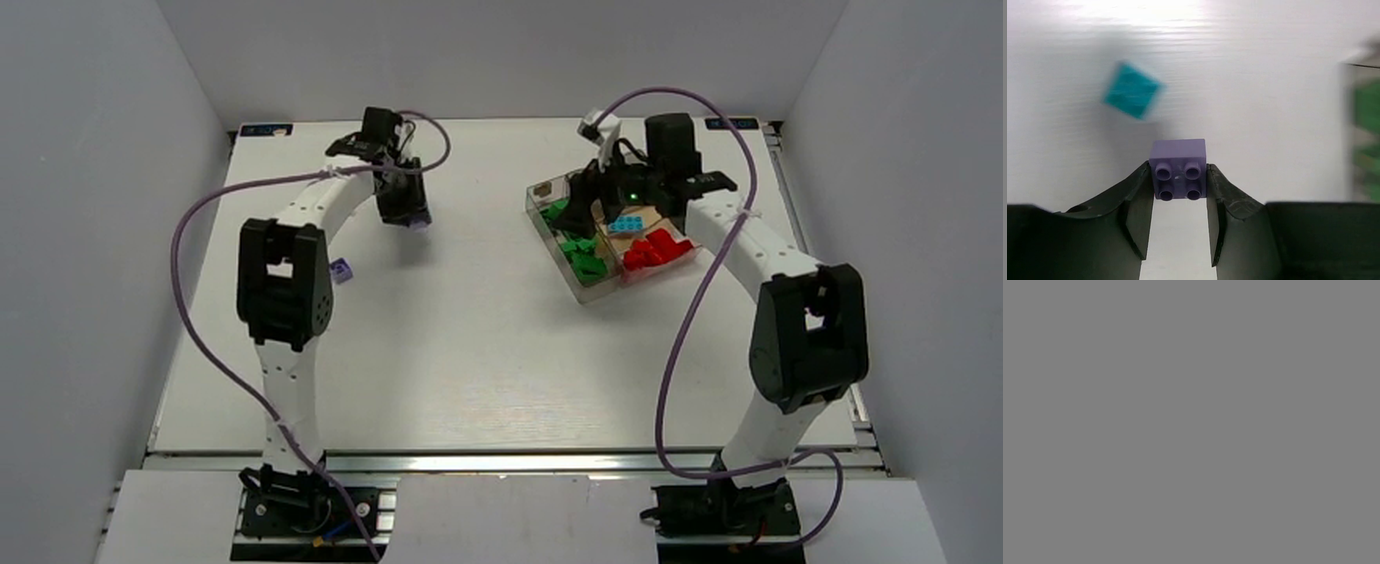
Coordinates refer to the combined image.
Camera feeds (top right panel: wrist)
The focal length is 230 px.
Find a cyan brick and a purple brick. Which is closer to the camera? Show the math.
Cyan brick: pixel (1132, 90), depth ≈ 16.0 cm
Purple brick: pixel (1177, 153), depth ≈ 12.7 cm
Depths: 12.7 < 16.0
Closer to the camera: purple brick
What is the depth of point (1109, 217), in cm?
6.4
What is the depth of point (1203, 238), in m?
0.261
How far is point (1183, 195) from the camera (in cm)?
13.8
